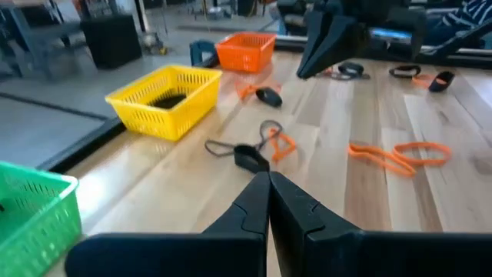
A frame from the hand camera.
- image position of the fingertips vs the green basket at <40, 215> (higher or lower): higher
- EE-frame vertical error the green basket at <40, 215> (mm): 59 down
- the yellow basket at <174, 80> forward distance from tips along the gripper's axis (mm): 364
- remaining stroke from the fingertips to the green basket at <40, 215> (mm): 55
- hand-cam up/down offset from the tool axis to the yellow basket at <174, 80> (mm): 4 up
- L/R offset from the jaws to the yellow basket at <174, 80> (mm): 143 left
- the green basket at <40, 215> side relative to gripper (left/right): left
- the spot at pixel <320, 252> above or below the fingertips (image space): below
